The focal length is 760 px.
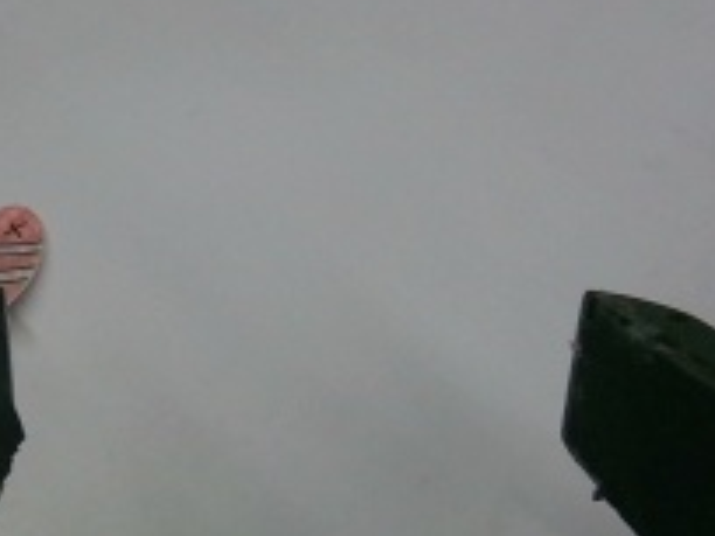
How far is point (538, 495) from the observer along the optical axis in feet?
0.62

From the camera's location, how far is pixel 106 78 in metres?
0.28

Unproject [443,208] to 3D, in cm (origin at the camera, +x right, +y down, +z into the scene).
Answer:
(2.5, -1.8, 24.5)

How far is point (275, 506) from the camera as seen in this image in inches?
7.09

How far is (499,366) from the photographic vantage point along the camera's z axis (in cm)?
21.0

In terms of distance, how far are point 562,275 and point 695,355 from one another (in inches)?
5.90

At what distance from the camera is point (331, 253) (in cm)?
23.0

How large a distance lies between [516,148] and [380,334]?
0.09m

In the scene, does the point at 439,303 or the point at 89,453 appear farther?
the point at 439,303

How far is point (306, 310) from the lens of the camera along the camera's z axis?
21.7 cm

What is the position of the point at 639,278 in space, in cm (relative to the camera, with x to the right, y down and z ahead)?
(7.8, 0.3, 23.2)

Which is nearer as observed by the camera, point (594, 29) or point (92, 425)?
point (92, 425)

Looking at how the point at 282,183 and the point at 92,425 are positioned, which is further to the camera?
the point at 282,183

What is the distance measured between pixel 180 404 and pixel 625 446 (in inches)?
5.17

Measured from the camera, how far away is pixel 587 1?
32.0 centimetres

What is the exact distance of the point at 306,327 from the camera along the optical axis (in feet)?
0.70

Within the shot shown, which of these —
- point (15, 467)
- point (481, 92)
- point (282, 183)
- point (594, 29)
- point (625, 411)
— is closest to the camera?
point (625, 411)

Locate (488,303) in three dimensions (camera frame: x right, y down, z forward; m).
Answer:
(0.036, 0.010, 0.223)

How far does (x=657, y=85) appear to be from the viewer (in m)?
0.29

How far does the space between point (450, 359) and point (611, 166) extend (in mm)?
94

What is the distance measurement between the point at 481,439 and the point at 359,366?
0.118 ft

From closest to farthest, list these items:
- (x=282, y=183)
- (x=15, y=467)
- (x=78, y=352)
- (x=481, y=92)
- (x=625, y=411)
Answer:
(x=625, y=411)
(x=15, y=467)
(x=78, y=352)
(x=282, y=183)
(x=481, y=92)

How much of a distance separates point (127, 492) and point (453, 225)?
124mm
